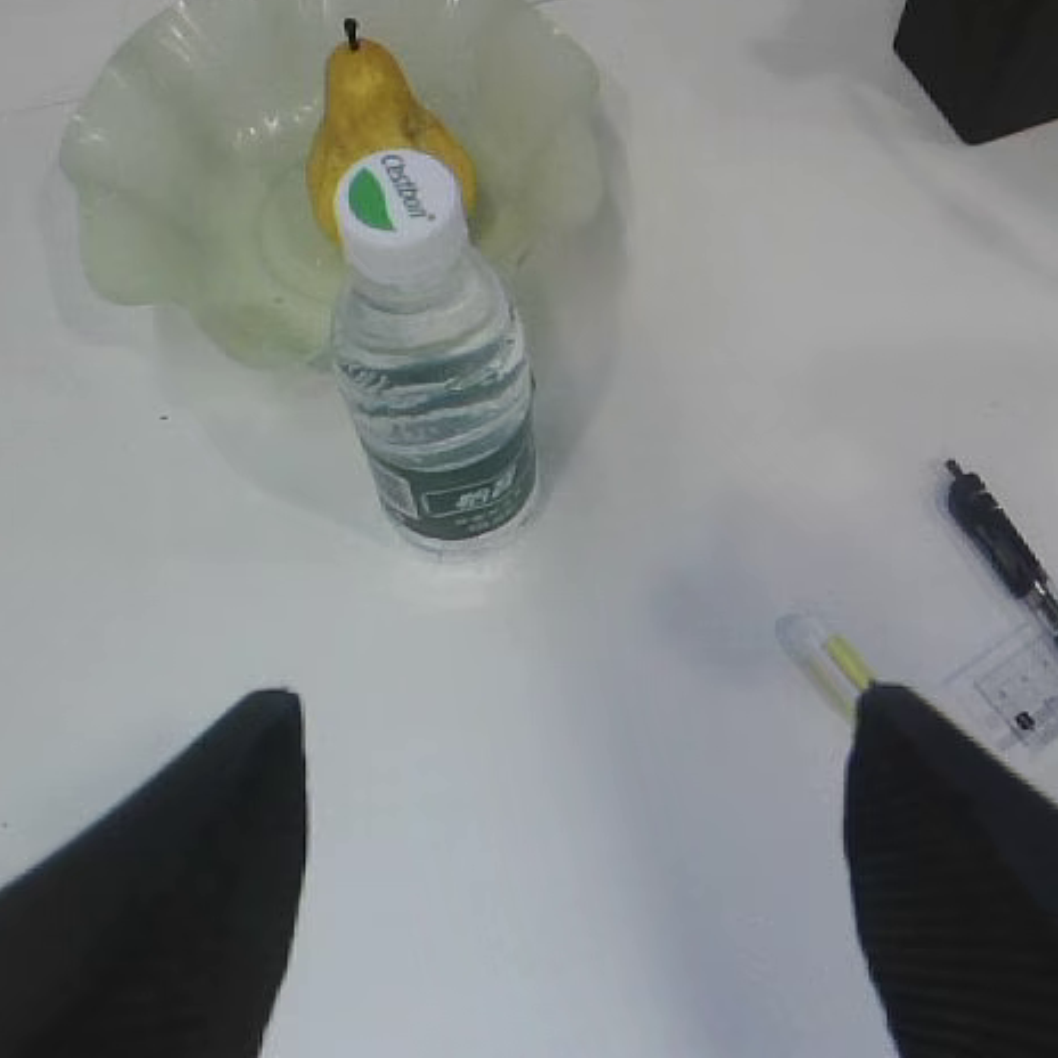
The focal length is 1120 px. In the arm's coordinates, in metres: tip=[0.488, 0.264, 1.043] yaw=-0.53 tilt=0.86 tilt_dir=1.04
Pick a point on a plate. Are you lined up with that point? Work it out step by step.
Plate: at (144, 183)
Where the gripper would land if lowered vertically: (558, 974)
Error right in the picture ≈ -0.175 m
Error up in the picture ≈ 0.295 m
Picture right, in the arm's axes = (cos(yaw), sin(yaw)) = (cos(-0.53), sin(-0.53)) = (0.863, -0.506)
Picture up, in the arm's axes = (-sin(yaw), cos(yaw)) = (0.506, 0.863)
Move = error right × picture right + error up × picture up = -0.175 × (0.863, -0.506) + 0.295 × (0.506, 0.863) = (-0.002, 0.343) m
Target = tip + move = (0.488, 0.264) + (-0.002, 0.343) = (0.486, 0.607) m
Distance to move = √((-0.002)² + 0.343²) = 0.343 m
Lined up (within 0.02 m)? 0.343 ≥ 0.02, so no
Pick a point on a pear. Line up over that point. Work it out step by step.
Pear: at (379, 128)
Where the gripper would land if lowered vertically: (558, 974)
Error right in the picture ≈ -0.073 m
Error up in the picture ≈ 0.292 m
Picture right, in the arm's axes = (cos(yaw), sin(yaw)) = (cos(-0.53), sin(-0.53)) = (0.863, -0.506)
Picture up, in the arm's axes = (-sin(yaw), cos(yaw)) = (0.506, 0.863)
Move = error right × picture right + error up × picture up = -0.073 × (0.863, -0.506) + 0.292 × (0.506, 0.863) = (0.085, 0.289) m
Target = tip + move = (0.488, 0.264) + (0.085, 0.289) = (0.573, 0.553) m
Distance to move = √(0.085² + 0.289²) = 0.301 m
Lined up before moving (within 0.02 m)? 0.301 ≥ 0.02, so no
